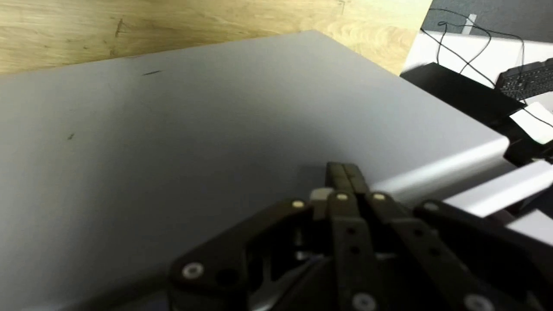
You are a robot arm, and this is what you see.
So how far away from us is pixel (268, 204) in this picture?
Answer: Approximately 16.3cm.
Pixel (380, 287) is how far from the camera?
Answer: Approximately 7.4cm.
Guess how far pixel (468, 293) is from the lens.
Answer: 7.0cm, roughly.
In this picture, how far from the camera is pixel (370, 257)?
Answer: The camera is 8.7cm from pixel (370, 257).
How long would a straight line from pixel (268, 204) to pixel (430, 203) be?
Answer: Looks like 7.7cm.
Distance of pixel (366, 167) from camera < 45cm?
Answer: Yes
